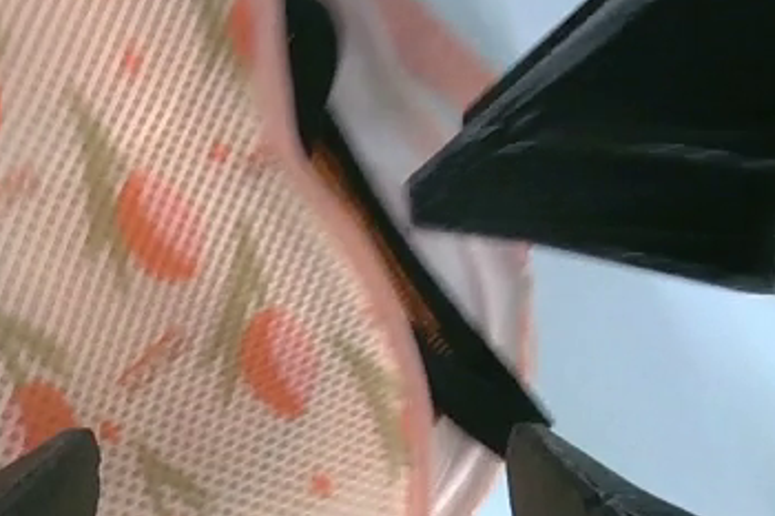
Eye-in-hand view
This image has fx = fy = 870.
Is the laundry bag seen at <105, 251> on the left or right of the gripper as seen in the photo? Answer in a sentence.
Answer: For the laundry bag seen at <105, 251>, it's left.
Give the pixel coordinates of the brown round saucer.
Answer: I can't see the brown round saucer here.
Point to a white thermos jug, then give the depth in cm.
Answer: I'd need a view that shows the white thermos jug, and this one doesn't.
